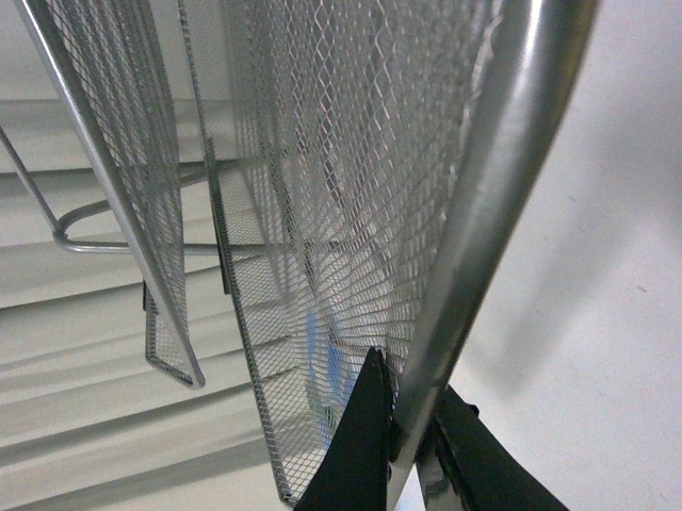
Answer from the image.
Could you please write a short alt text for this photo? A close-up of metal mesh panels and a shiny metal tube beside a pale surface.
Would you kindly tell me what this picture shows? The picture shows silver wire mesh panels with metal frames against a pale ridged background, with a thick metal tube and dark gripper parts in the foreground.
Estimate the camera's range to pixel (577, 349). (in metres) 0.171 meters
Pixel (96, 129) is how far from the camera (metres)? 0.121 meters
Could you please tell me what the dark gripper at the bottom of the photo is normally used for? Grasping and holding objects.
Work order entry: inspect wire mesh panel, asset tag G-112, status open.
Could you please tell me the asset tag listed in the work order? The asset tag listed is G-112.
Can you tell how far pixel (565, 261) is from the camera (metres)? 0.168 meters
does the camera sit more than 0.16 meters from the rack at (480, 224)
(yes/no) no
